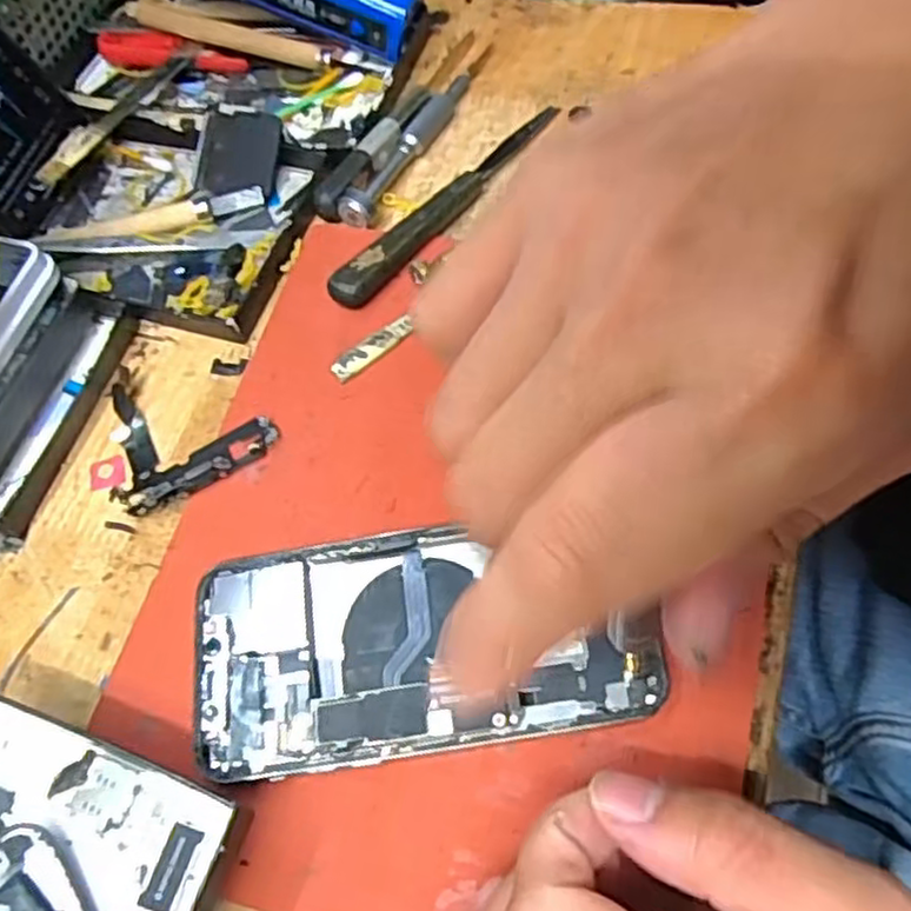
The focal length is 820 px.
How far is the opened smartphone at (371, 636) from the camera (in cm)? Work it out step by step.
Edge pixels: (193, 692), (657, 616)
Actual size across the line of sight ≈ 15.2 cm
Size in pixels = √((657 - 193)² + (692 - 616)²) = 470 px
Depth = focal length × actual size / size in pixels = 820 × 15.2 / 470 = 26.5 cm
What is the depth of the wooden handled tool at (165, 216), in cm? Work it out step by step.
Edge pixels: (44, 245), (260, 189)
Actual size across the line of sight ≈ 9.9 cm
Size in pixels = √((260 - 44)² + (245 - 189)²) = 223 px
Depth = focal length × actual size / size in pixels = 820 × 9.9 / 223 = 36.4 cm
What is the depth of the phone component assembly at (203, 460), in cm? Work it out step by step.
Edge pixels: (119, 442), (276, 441)
Actual size across the line of sight ≈ 6.0 cm
Size in pixels = √((276 - 119)² + (442 - 441)²) = 157 px
Depth = focal length × actual size / size in pixels = 820 × 6.0 / 157 = 31.3 cm
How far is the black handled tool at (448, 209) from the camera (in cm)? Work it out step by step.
Edge pixels: (337, 304), (549, 106)
Actual size across the line of sight ≈ 12.4 cm
Size in pixels = √((549 - 337)² + (304 - 106)²) = 290 px
Depth = focal length × actual size / size in pixels = 820 × 12.4 / 290 = 35.1 cm
